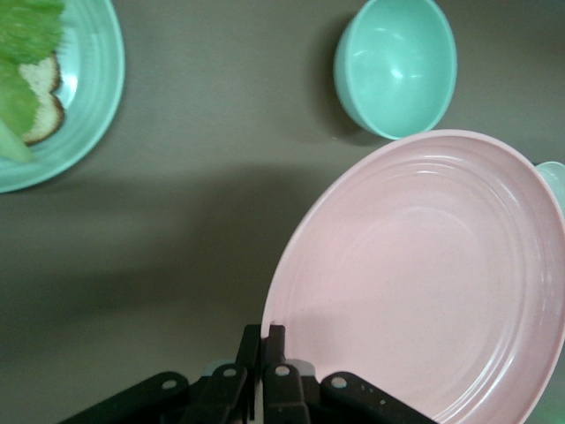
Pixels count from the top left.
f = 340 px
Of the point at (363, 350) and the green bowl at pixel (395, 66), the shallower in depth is the point at (363, 350).
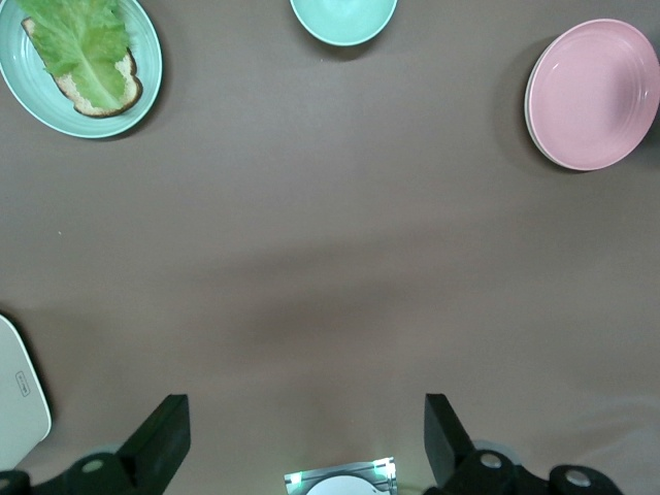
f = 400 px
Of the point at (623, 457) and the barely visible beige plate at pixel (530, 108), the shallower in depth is the barely visible beige plate at pixel (530, 108).
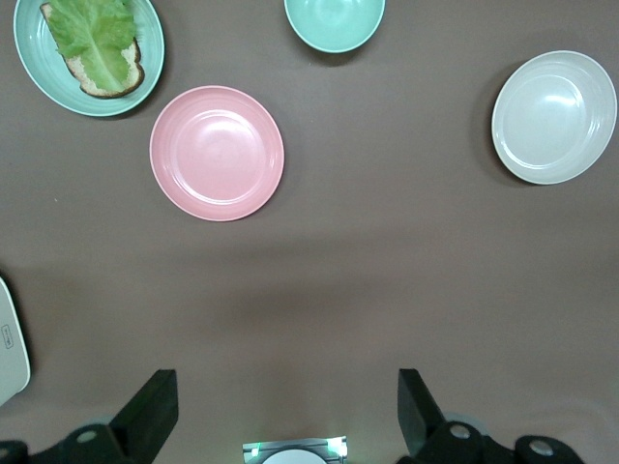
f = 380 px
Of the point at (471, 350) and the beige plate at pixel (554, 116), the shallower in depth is the beige plate at pixel (554, 116).
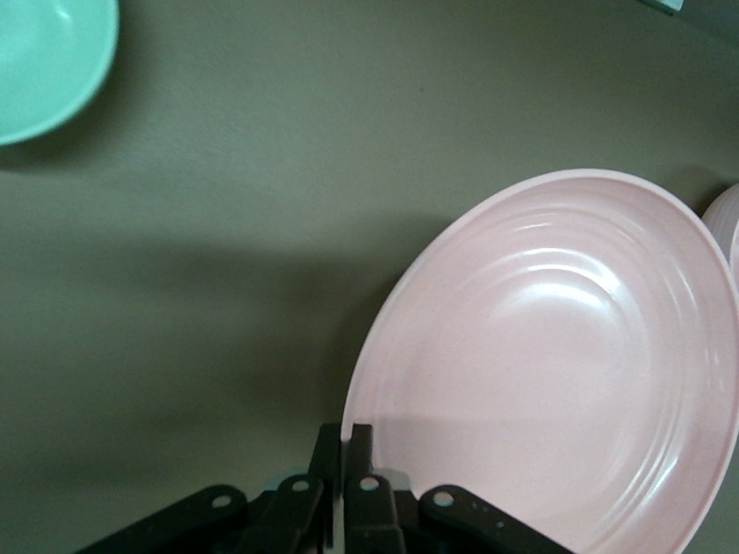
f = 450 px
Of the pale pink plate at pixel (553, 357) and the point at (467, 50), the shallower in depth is the pale pink plate at pixel (553, 357).
